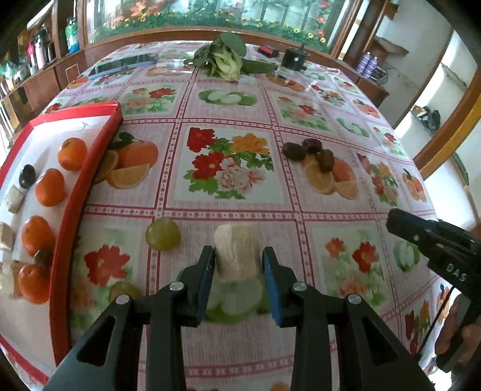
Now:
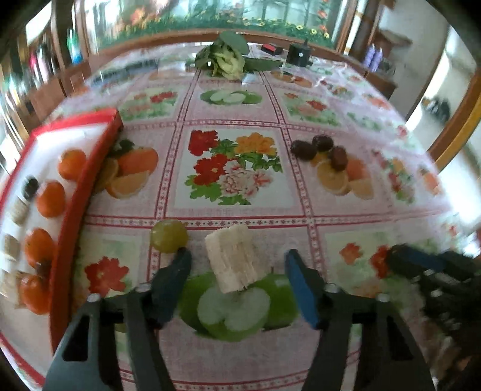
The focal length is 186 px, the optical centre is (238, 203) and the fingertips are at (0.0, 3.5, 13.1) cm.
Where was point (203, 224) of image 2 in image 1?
[201, 215]
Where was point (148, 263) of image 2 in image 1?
[148, 251]
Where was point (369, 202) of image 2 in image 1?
[353, 202]
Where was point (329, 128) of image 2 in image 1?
[319, 132]
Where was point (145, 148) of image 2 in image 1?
[145, 142]
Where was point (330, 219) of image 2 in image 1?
[317, 215]
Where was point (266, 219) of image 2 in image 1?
[259, 212]
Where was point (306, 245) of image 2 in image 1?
[295, 238]
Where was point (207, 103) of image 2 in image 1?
[205, 102]
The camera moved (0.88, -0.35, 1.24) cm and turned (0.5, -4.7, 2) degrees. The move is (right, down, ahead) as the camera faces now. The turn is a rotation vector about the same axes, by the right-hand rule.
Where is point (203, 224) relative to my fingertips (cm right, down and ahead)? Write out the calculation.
Same point in image 1: (201, 215)
Lens distortion: small
Without the rotation = (201, 215) rotated by (-0.5, 4.7, -2) degrees = (217, 217)
Parallax in x = 217 − 203 = 14 px
Pixels from centre = 217 − 238 = -21 px
Depth = (focal length × move right − pixels from centre × move ahead) / parallax = (186 × 0.88 − (-21) × 1.24) / 14 = (163.68 − (-26.04)) / 14 = 189.72 / 14 = 13.6 cm
Right of the camera = (x − centre x) × depth / focal length = (203 − 238) × 13.6 / 186 = -2.6 cm
Down from the camera = (y − centre y) × depth / focal length = (224 − 203) × 13.6 / 186 = 1.5 cm
From the fingertips = (right, down, depth) − fingertips = (-2.6, 1.5, 13.6) − (0.0, 3.5, 13.1) = (-2.6, -2.0, 0.5) cm
Would closing now pinch that exact spot? maybe
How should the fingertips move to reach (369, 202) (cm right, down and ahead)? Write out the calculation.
Same point in image 1: (353, 202)
Lens distortion: too large to triangulate
Depth ≈ 16.1 cm
Right of the camera ≈ 13.9 cm
Down from the camera ≈ -0.1 cm
From the fingertips = (right, down, depth) − fingertips = (13.9, -0.1, 16.1) − (0.0, 3.5, 13.1) = (13.9, -3.6, 3.0) cm
Would closing now pinch that exact spot? no
